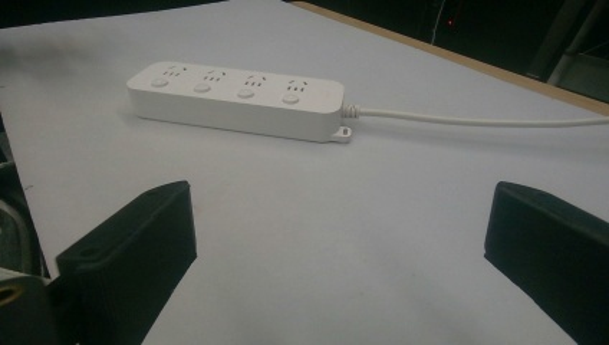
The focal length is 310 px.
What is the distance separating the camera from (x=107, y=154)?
0.853 feet

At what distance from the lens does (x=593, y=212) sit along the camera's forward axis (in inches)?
9.47

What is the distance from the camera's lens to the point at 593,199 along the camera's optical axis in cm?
25.2

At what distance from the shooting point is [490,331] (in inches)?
6.57

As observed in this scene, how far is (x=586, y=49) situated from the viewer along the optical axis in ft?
4.453

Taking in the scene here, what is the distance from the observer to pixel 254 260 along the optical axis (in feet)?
0.625

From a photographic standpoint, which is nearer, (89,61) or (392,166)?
(392,166)

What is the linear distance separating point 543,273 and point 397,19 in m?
2.026

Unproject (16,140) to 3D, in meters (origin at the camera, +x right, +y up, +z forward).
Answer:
(-0.249, 0.028, 0.268)

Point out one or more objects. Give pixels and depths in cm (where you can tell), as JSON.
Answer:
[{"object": "cable", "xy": [474, 120]}, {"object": "power strip", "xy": [237, 99], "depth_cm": 27.9}]

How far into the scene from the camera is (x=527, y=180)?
26.5cm

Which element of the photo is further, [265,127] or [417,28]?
[417,28]

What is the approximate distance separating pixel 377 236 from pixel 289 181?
0.080 m

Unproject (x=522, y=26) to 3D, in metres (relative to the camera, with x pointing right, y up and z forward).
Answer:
(1.154, 0.771, 1.639)

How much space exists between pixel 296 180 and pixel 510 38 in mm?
2002

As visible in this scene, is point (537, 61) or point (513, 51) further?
point (513, 51)

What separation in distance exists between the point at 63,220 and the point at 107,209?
0.084ft

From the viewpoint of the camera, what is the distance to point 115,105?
0.321 meters
